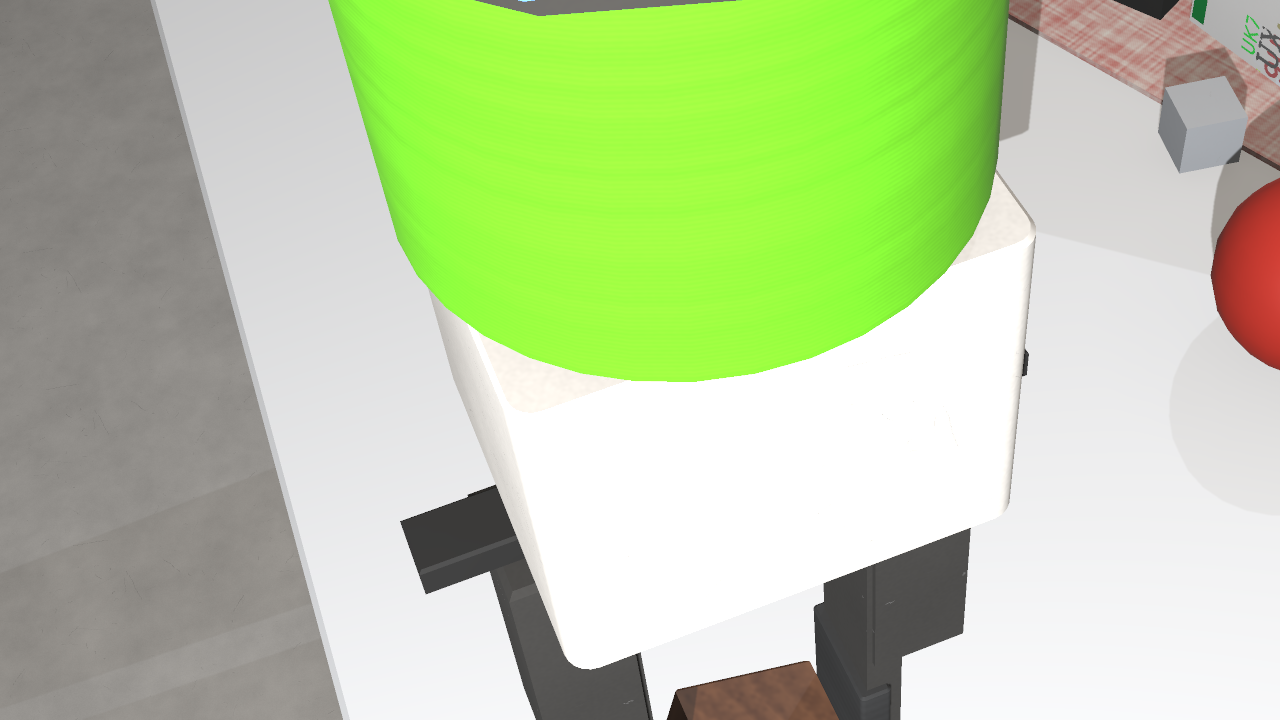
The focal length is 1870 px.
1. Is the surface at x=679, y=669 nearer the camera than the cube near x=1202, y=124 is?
Yes.
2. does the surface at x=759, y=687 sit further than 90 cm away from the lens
No.
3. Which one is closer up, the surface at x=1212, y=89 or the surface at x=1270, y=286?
surface at x=1270, y=286
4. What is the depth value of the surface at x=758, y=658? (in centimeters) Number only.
52.3
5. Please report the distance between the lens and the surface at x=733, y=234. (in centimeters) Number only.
18.5
